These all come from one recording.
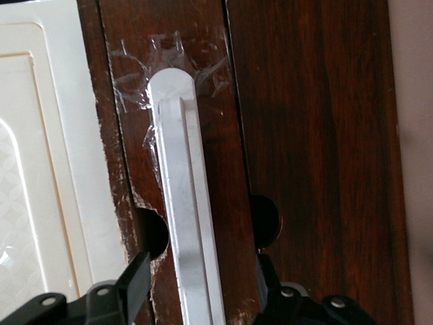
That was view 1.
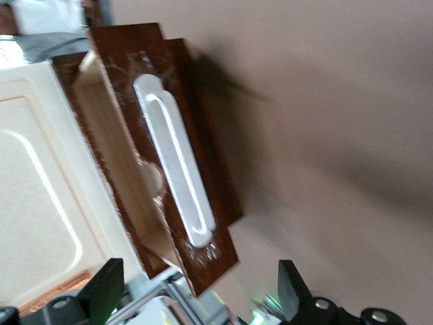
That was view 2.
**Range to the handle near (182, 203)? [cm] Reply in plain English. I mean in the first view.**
The estimated depth of the handle near (182, 203) from the camera is 16.3 cm.

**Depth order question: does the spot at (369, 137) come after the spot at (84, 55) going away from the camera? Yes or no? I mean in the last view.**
No

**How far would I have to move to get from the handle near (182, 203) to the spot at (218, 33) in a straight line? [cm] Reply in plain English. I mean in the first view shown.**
The distance separating the handle near (182, 203) and the spot at (218, 33) is roughly 11.4 cm.

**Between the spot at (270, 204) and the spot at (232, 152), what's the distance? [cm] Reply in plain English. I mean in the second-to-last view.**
Going straight from the spot at (270, 204) to the spot at (232, 152) covers 4.8 cm.

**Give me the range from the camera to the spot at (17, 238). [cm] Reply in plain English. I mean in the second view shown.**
The z-distance from the camera to the spot at (17, 238) is 33.1 cm.

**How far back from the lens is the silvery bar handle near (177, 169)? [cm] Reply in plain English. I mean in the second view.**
The silvery bar handle near (177, 169) is at a depth of 29.7 cm.

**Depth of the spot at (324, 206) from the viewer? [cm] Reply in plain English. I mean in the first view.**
Relative to the camera, the spot at (324, 206) sits at a depth of 19.4 cm.

